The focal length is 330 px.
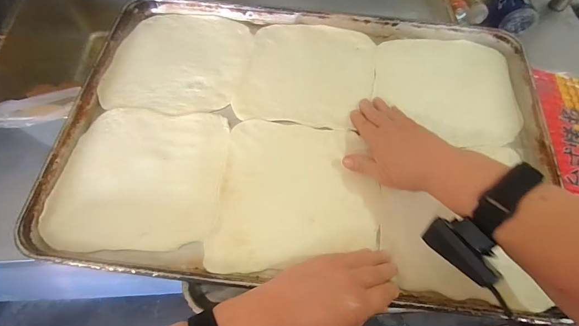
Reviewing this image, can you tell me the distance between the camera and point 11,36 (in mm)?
537

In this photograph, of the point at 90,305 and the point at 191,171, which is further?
the point at 90,305

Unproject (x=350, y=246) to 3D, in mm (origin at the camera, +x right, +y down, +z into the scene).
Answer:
(68, 94, 367)

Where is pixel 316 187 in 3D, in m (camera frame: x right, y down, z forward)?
(0.034, 0.031, 0.399)

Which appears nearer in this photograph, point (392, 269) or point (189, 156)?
point (392, 269)

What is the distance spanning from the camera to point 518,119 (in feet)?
1.45

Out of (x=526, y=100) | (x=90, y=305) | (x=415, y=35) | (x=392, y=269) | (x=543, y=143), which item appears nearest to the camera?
(x=392, y=269)

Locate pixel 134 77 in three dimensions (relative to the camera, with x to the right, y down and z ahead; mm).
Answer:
(-219, -121, 465)

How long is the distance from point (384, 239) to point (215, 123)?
25.9cm

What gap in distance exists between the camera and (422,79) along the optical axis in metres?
0.46

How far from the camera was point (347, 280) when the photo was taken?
0.932 feet

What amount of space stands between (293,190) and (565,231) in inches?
10.01

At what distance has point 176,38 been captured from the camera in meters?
0.50

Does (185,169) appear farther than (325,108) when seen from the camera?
No

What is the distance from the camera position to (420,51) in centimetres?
48.7

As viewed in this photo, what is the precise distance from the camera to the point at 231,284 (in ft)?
1.07

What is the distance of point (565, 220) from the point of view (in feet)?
0.77

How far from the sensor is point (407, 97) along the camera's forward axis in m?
0.45

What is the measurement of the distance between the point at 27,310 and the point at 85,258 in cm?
129.9

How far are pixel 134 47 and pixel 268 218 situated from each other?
33.1 centimetres

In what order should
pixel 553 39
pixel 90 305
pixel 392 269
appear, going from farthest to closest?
pixel 90 305 → pixel 553 39 → pixel 392 269

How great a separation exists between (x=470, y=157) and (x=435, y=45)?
265 millimetres

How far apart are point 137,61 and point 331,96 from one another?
0.28 m
